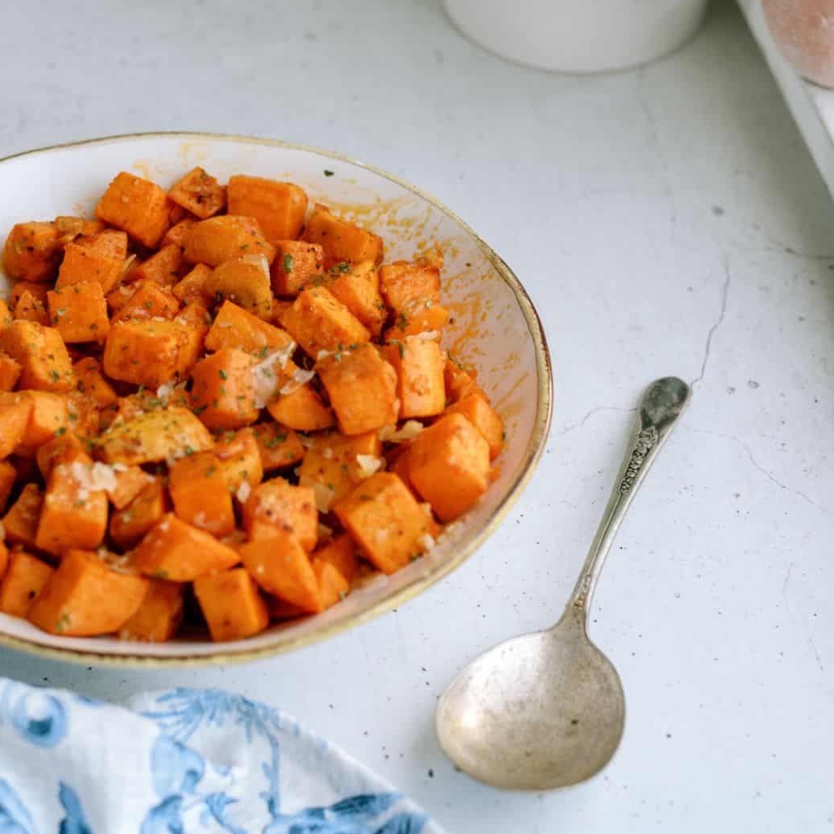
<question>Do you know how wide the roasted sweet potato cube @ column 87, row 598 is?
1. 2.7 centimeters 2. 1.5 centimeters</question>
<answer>1</answer>
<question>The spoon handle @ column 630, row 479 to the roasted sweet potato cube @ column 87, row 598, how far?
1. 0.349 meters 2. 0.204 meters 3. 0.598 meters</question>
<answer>2</answer>
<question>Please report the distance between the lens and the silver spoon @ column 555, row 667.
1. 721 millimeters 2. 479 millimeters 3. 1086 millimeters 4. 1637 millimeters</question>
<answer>1</answer>
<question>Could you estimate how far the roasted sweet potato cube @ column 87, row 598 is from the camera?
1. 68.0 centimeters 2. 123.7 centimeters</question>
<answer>1</answer>
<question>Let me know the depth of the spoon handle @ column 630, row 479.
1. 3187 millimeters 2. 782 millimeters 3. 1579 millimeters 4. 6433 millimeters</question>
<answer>2</answer>
